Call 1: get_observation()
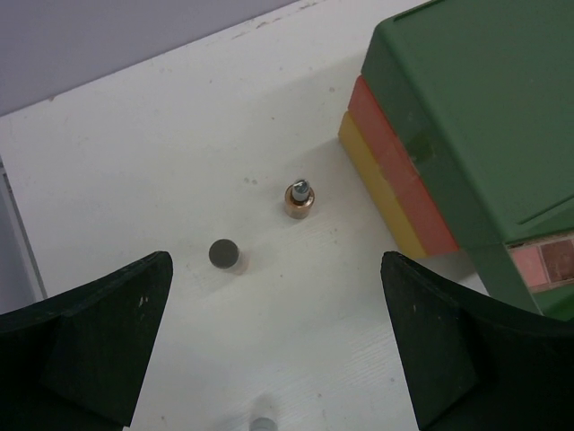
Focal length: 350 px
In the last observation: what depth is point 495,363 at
approx. 6.8 cm
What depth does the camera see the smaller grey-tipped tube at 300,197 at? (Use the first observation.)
approx. 39.4 cm
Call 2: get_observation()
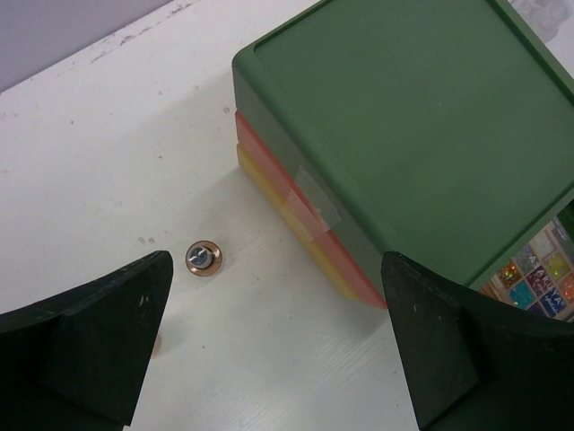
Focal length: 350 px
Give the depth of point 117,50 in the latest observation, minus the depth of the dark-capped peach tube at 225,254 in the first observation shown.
7.7 cm
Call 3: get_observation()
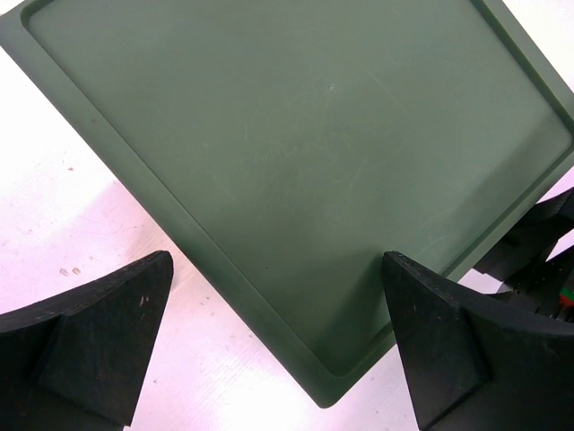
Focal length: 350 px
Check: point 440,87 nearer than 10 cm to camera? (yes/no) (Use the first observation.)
no
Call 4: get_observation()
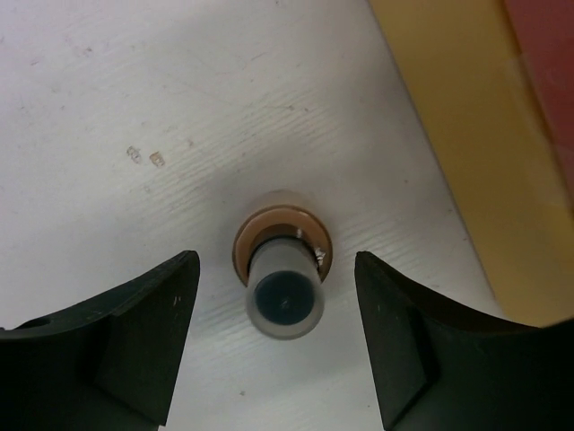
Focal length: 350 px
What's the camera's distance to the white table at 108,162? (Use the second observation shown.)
approx. 40.3 cm
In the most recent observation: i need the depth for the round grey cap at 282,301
approx. 8.5 cm
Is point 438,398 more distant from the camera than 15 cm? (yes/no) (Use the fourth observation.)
no
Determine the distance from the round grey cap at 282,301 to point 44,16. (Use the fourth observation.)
approx. 16.9 cm
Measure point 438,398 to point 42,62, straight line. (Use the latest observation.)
approx. 19.9 cm
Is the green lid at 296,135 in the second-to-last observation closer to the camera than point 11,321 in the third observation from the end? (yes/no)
no
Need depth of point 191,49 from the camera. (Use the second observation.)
approx. 43.6 cm
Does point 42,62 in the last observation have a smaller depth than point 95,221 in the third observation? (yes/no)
yes
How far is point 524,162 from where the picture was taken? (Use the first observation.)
approx. 26.2 cm
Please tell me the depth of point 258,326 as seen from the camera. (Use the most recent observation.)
approx. 8.8 cm
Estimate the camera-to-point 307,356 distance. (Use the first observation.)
approx. 43.8 cm
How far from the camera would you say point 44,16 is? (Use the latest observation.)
approx. 15.4 cm
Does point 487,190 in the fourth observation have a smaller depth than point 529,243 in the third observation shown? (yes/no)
yes
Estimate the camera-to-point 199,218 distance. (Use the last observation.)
approx. 17.3 cm
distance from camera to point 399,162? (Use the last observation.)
approx. 17.1 cm
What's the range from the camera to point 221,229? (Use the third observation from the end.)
approx. 40.8 cm
